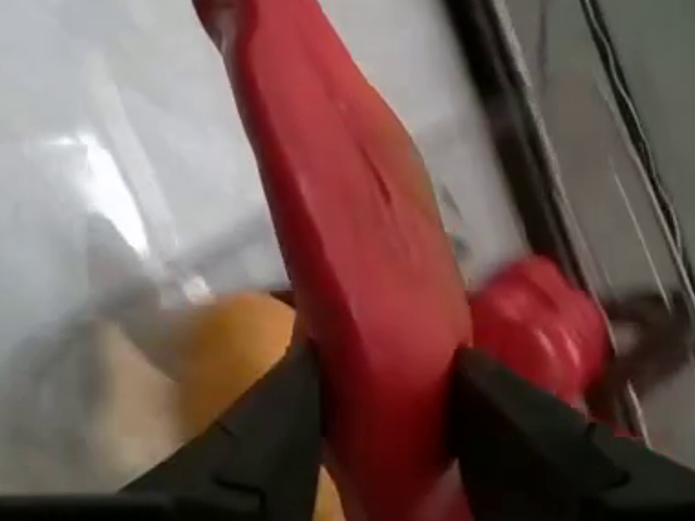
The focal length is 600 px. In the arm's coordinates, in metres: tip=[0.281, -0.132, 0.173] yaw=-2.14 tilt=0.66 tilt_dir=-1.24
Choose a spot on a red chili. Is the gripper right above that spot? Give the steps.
Red chili: at (350, 287)
Spot straight below the gripper: (386, 374)
Gap right in the picture: about -0.013 m
Gap up in the picture: about 0.014 m
Picture right, in the arm's axes = (cos(yaw), sin(yaw)) = (cos(-2.14), sin(-2.14)) = (-0.539, -0.842)
Picture up, in the arm's axes = (-sin(yaw), cos(yaw)) = (0.842, -0.539)
Move = gap right * picture right + gap up * picture up = -0.013 * (-0.539, -0.842) + 0.014 * (0.842, -0.539) = (0.019, 0.003) m
Goal = tip + move = (0.281, -0.132) + (0.019, 0.003) = (0.300, -0.129) m
Distance to move = sqrt(0.019^2 + 0.003^2) = 0.019 m
Lined up (within 0.02 m)? 0.019 < 0.02, so yes
